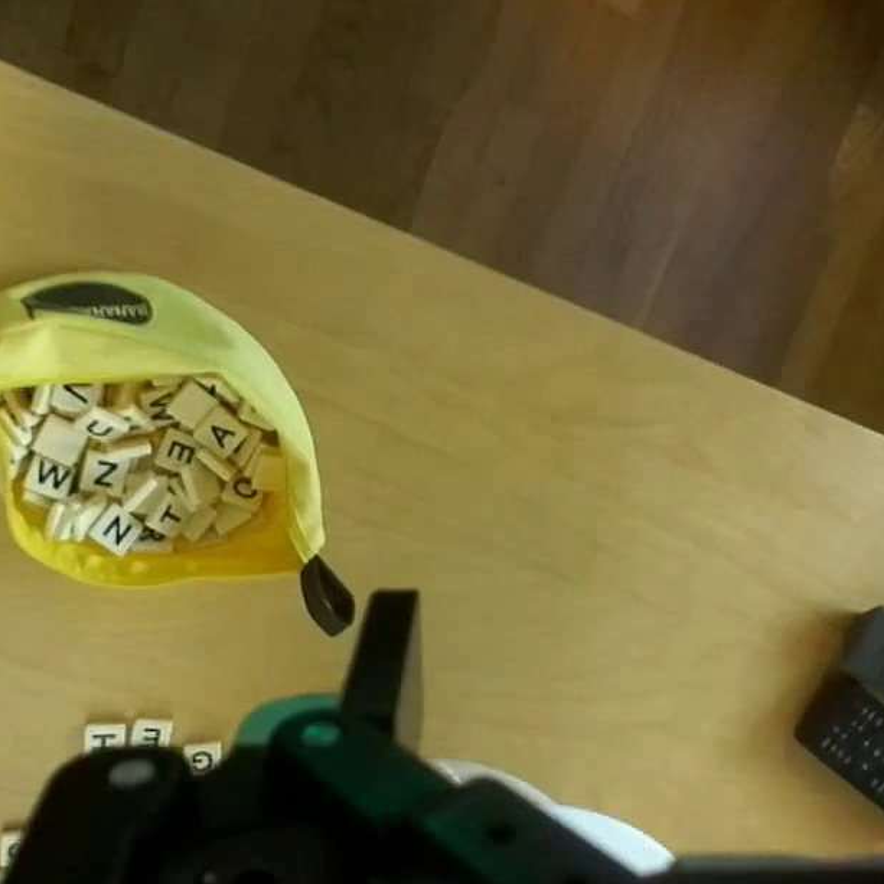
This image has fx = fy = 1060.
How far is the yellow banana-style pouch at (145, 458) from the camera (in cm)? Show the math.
Actual size: about 13.7 cm
Endpoints: (119, 585), (182, 289)
Size in pixels = sqrt((182 - 119)^2 + (585 - 289)^2) = 303 px
Distance from the camera = focal length * actual size / size in pixels = 1060 * 13.7 / 303 = 47.9 cm
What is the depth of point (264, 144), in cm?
117.9
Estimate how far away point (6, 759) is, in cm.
52.1
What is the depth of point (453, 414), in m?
0.546
